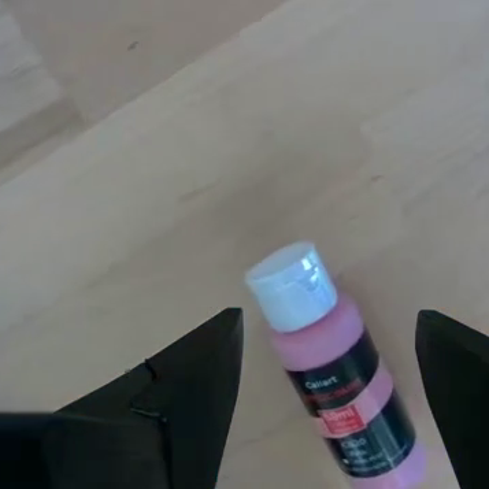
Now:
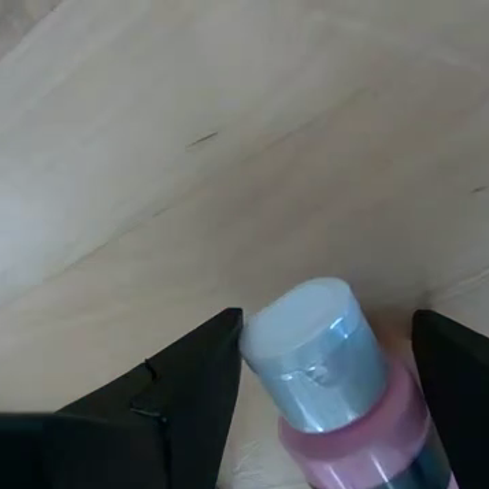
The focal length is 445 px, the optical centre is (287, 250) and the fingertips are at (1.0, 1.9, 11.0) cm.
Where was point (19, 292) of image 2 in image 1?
[36, 312]
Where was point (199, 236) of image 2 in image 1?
[188, 259]
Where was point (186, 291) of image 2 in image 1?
[180, 301]
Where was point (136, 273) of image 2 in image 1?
[137, 289]
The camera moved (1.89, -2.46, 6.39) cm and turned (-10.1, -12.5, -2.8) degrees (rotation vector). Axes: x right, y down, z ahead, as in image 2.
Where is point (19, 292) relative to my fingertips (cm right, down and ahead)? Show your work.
Match in image 1: (36, 312)
Lens distortion: small
Without the rotation = (36, 312) rotated by (10.1, 12.5, 2.8) degrees = (152, 222)
Shift in x = 152 - 19 = 133 px
Pixels from centre = 152 - 287 = -135 px
Depth = (focal length * move right - pixels from centre * move ahead) / shift = (445 * 1.89 - (-135) * 6.39) / 133 = (841.05 - (-862.65)) / 133 = 1703.7 / 133 = 12.8 cm
Right of the camera = (x - centre x) * depth / focal length = (19 - 287) * 12.8 / 445 = -7.7 cm
Down from the camera = (y - centre y) * depth / focal length = (292 - 250) * 12.8 / 445 = 1.2 cm
From the fingertips = (right, down, depth) - fingertips = (-7.7, 1.2, 12.8) - (1.0, 1.9, 11.0) = (-8.7, -0.7, 1.8) cm
Would closing now pinch that exact spot? no
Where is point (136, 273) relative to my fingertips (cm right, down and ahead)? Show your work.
Match in image 1: (137, 289)
Lens distortion: small
Without the rotation = (137, 289) rotated by (10.1, 12.5, 2.8) degrees = (240, 205)
Shift in x = 240 - 136 = 104 px
Pixels from centre = 240 - 287 = -47 px
Depth = (focal length * move right - pixels from centre * move ahead) / shift = (445 * 1.89 - (-47) * 6.39) / 104 = (841.05 - (-300.33)) / 104 = 1141.38 / 104 = 11.0 cm
Right of the camera = (x - centre x) * depth / focal length = (136 - 287) * 11.0 / 445 = -3.7 cm
Down from the camera = (y - centre y) * depth / focal length = (273 - 250) * 11.0 / 445 = 0.6 cm
From the fingertips = (right, down, depth) - fingertips = (-3.7, 0.6, 11.0) - (1.0, 1.9, 11.0) = (-4.7, -1.3, 0.0) cm
Would closing now pinch that exact spot? maybe
